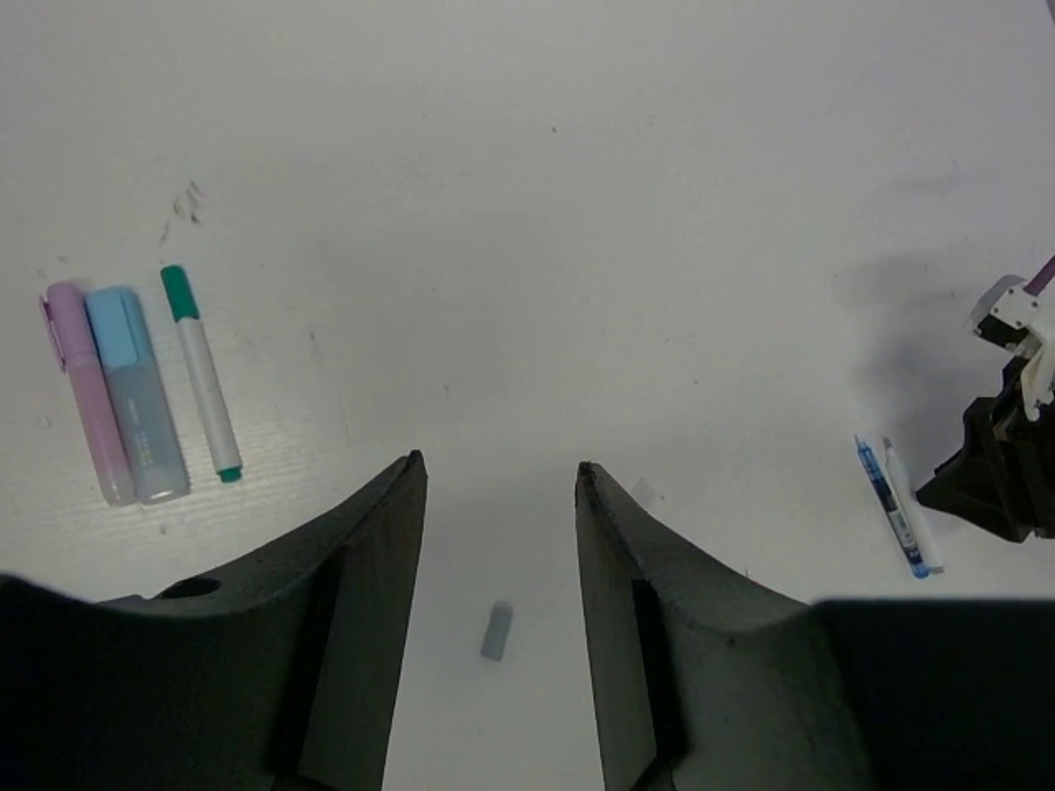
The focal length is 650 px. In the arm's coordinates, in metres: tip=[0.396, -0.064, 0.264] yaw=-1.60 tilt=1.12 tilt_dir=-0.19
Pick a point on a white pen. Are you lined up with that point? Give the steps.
White pen: pixel (215, 416)
Going straight down, the gripper lands at: (384, 512)
Offset right in the picture ≈ -0.097 m
Offset up in the picture ≈ 0.051 m
Picture right, in the arm's axes = (cos(yaw), sin(yaw)) = (cos(-1.60), sin(-1.60)) = (-0.029, -1.000)
Picture up, in the arm's axes = (-sin(yaw), cos(yaw)) = (1.000, -0.029)
Move = offset right × picture right + offset up × picture up = -0.097 × (-0.029, -1.000) + 0.051 × (1.000, -0.029) = (0.054, 0.096) m
New position = tip + move = (0.396, -0.064) + (0.054, 0.096) = (0.450, 0.032) m
Length of the move = √(0.054² + 0.096²) = 0.110 m
Lined up (within 0.02 m)? 0.110 ≥ 0.02, so no
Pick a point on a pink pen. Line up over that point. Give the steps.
Pink pen: pixel (63, 305)
Going straight down, the gripper lands at: (384, 512)
Offset right in the picture ≈ -0.172 m
Offset up in the picture ≈ 0.100 m
Picture right, in the arm's axes = (cos(yaw), sin(yaw)) = (cos(-1.60), sin(-1.60)) = (-0.029, -1.000)
Picture up, in the arm's axes = (-sin(yaw), cos(yaw)) = (1.000, -0.029)
Move = offset right × picture right + offset up × picture up = -0.172 × (-0.029, -1.000) + 0.100 × (1.000, -0.029) = (0.105, 0.169) m
New position = tip + move = (0.396, -0.064) + (0.105, 0.169) = (0.501, 0.105) m
Length of the move = √(0.105² + 0.169²) = 0.199 m
Lined up already (within 0.02 m)? 0.199 ≥ 0.02, so no
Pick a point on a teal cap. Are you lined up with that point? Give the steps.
Teal cap: pixel (177, 287)
Going straight down, the gripper lands at: (384, 512)
Offset right in the picture ≈ -0.124 m
Offset up in the picture ≈ 0.122 m
Picture right, in the arm's axes = (cos(yaw), sin(yaw)) = (cos(-1.60), sin(-1.60)) = (-0.029, -1.000)
Picture up, in the arm's axes = (-sin(yaw), cos(yaw)) = (1.000, -0.029)
Move = offset right × picture right + offset up × picture up = -0.124 × (-0.029, -1.000) + 0.122 × (1.000, -0.029) = (0.126, 0.120) m
New position = tip + move = (0.396, -0.064) + (0.126, 0.120) = (0.522, 0.056) m
Length of the move = √(0.126² + 0.120²) = 0.174 m
Lined up (within 0.02 m)? 0.174 ≥ 0.02, so no
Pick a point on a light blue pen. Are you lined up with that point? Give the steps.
Light blue pen: pixel (869, 462)
Going straight down, the gripper lands at: (384, 512)
Offset right in the picture ≈ 0.370 m
Offset up in the picture ≈ 0.048 m
Picture right, in the arm's axes = (cos(yaw), sin(yaw)) = (cos(-1.60), sin(-1.60)) = (-0.029, -1.000)
Picture up, in the arm's axes = (-sin(yaw), cos(yaw)) = (1.000, -0.029)
Move = offset right × picture right + offset up × picture up = 0.370 × (-0.029, -1.000) + 0.048 × (1.000, -0.029) = (0.037, -0.371) m
New position = tip + move = (0.396, -0.064) + (0.037, -0.371) = (0.433, -0.435) m
Length of the move = √(0.037² + (-0.371)²) = 0.373 m
Lined up (within 0.02 m)? 0.373 ≥ 0.02, so no
